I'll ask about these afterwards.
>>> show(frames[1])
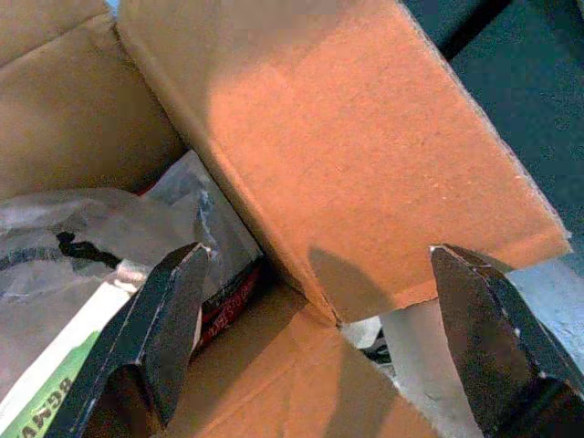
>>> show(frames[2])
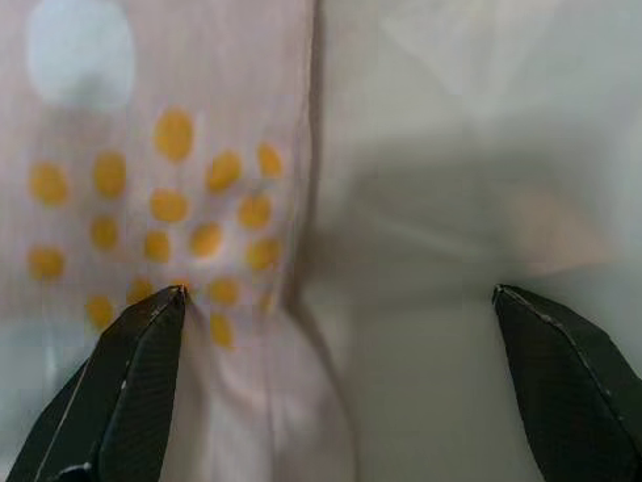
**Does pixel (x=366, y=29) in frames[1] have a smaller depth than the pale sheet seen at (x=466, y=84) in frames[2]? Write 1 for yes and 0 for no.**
1

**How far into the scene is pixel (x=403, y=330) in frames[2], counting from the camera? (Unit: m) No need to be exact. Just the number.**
0.11

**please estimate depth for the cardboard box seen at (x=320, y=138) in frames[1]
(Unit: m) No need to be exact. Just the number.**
0.11

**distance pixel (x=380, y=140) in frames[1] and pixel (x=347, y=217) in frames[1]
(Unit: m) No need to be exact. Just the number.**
0.03

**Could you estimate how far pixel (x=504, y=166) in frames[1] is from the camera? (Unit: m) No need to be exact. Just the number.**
0.09

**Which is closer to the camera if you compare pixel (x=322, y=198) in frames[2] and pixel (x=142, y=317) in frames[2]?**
pixel (x=142, y=317) in frames[2]

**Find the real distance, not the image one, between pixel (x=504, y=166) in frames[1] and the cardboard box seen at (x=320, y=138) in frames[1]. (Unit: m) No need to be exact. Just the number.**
0.05

